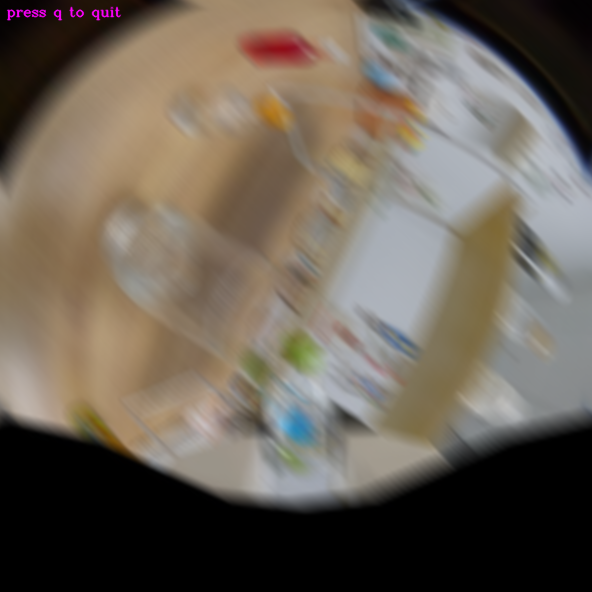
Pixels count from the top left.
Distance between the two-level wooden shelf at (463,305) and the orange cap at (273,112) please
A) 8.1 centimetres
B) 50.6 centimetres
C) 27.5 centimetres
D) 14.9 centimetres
C) 27.5 centimetres
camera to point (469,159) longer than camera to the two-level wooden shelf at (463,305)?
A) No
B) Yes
B) Yes
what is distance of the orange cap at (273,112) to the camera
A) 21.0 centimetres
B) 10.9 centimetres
B) 10.9 centimetres
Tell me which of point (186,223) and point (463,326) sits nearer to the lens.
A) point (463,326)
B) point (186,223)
B) point (186,223)
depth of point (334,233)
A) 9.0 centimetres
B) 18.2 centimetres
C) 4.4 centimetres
B) 18.2 centimetres
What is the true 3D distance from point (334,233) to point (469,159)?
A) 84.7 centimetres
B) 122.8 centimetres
B) 122.8 centimetres
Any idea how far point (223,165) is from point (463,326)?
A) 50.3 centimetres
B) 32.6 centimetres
B) 32.6 centimetres
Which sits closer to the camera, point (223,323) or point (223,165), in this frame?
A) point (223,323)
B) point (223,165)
A) point (223,323)
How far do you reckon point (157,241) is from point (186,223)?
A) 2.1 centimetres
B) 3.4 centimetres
A) 2.1 centimetres
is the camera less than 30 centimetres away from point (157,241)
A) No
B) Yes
B) Yes
